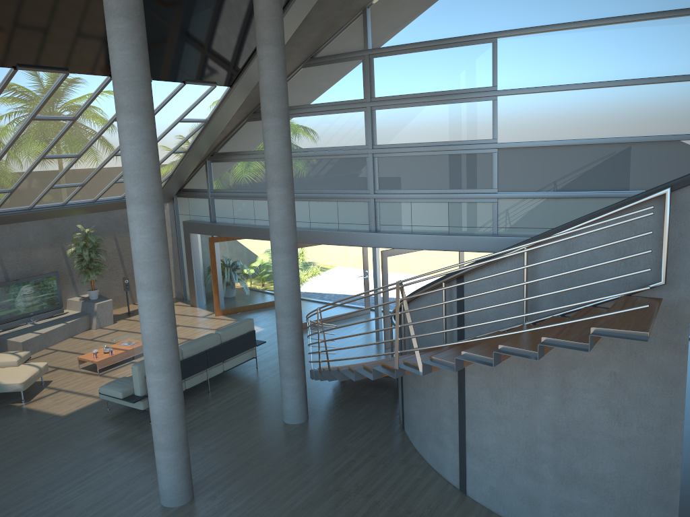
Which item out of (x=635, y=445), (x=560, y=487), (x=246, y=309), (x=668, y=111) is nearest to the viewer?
(x=635, y=445)

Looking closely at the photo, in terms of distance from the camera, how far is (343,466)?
7.53 meters

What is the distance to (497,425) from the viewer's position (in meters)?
6.22

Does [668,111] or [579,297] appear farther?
[668,111]

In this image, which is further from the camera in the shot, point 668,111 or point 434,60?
point 434,60

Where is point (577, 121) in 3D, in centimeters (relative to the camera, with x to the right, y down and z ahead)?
(385, -227, 991)

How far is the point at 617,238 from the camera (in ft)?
16.5

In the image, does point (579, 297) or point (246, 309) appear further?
point (246, 309)

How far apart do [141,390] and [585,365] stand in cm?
639

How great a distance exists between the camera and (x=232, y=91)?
1169 cm

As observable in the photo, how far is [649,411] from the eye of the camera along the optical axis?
16.9ft

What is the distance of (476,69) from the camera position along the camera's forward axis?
34.3 ft

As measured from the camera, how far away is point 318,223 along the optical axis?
42.1 ft

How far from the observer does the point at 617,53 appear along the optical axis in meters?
9.49

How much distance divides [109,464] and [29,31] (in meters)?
5.66

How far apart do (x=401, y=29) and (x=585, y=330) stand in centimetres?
812

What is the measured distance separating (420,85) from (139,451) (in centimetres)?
773

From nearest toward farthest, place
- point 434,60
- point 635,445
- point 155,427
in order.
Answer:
point 635,445
point 155,427
point 434,60

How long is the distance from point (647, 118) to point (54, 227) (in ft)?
42.1

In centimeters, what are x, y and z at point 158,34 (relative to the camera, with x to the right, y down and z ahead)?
(-279, -334, 892)

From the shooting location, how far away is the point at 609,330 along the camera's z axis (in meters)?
4.07

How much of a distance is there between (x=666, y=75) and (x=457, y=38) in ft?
11.2

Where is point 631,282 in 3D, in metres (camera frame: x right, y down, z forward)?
(2.42, 0.20, 5.04)
